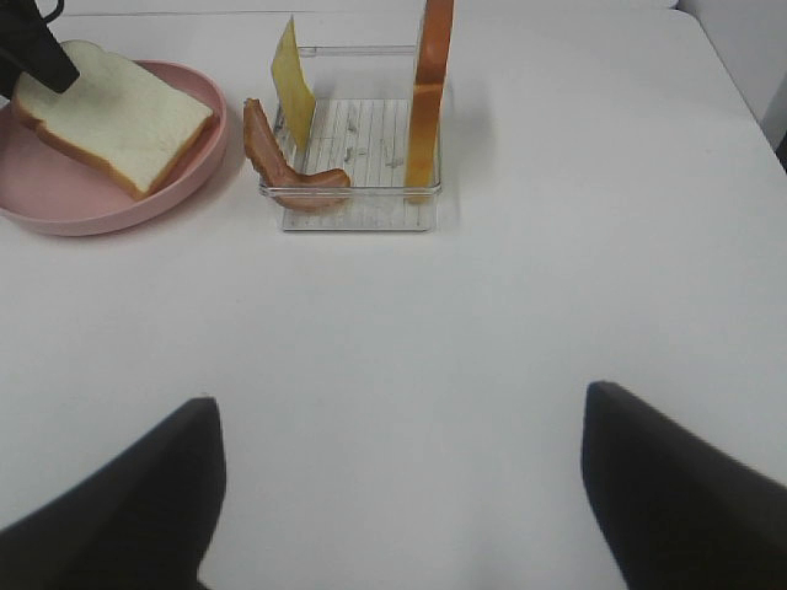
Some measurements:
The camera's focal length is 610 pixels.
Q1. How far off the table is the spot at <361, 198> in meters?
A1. 0.027 metres.

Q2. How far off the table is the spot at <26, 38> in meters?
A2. 0.128 metres.

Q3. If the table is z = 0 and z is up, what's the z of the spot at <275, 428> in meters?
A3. 0.000 metres.

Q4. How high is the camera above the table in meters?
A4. 0.351 metres.

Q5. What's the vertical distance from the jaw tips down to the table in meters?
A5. 0.237 metres.

